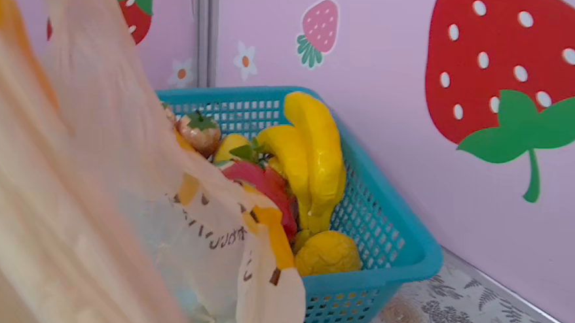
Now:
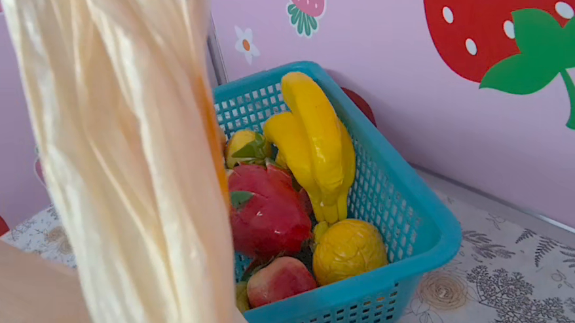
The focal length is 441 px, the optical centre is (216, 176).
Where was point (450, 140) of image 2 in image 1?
[420, 190]
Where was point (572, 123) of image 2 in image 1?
[529, 195]
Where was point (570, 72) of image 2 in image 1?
[536, 152]
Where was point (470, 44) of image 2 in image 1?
[458, 110]
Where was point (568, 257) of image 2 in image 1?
[506, 308]
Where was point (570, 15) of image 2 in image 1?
[547, 104]
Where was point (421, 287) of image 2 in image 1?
[385, 306]
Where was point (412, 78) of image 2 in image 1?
[399, 127]
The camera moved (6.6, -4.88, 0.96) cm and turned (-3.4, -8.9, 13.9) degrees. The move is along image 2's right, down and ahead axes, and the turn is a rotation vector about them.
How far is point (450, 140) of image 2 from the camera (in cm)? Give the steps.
In image 1: (420, 190)
Lens distortion: small
Without the rotation = (420, 190) rotated by (3.4, 8.9, -13.9) degrees = (504, 101)
Shift in x = 504 − 450 = 54 px
Pixels from centre = 504 − 216 = 288 px
Depth = (focal length × move right − pixels from centre × move ahead) ÷ shift = (441 × 6.6 − 288 × 0.96) ÷ 54 = (2910.6 − 276.48) ÷ 54 = 2634.12 ÷ 54 = 48.8 cm
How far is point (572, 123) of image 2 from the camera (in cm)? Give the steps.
In image 1: (529, 195)
Lens distortion: small
Without the rotation = (529, 195) rotated by (3.4, 8.9, -13.9) degrees = (638, 74)
Shift in x = 638 − 572 = 66 px
Pixels from centre = 638 − 216 = 422 px
Depth = (focal length × move right − pixels from centre × move ahead) ÷ shift = (441 × 6.6 − 422 × 0.96) ÷ 66 = (2910.6 − 405.12) ÷ 66 = 2505.48 ÷ 66 = 38.0 cm
